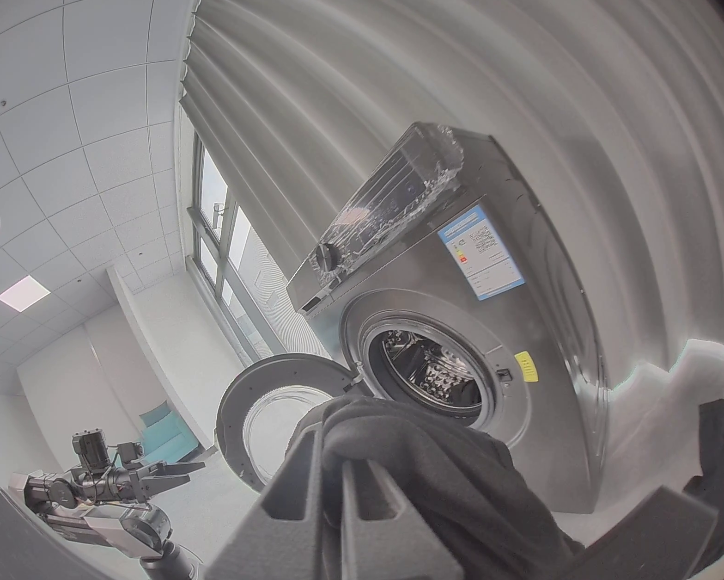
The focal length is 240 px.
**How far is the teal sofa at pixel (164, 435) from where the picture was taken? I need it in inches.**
93.1 in.

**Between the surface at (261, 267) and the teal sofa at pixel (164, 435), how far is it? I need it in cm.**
290.7 cm.

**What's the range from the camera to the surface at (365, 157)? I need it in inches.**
32.3 in.

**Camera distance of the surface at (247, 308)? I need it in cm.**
270.6 cm.

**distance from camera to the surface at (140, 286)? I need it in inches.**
117.0 in.

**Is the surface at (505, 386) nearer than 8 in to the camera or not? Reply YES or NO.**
NO.

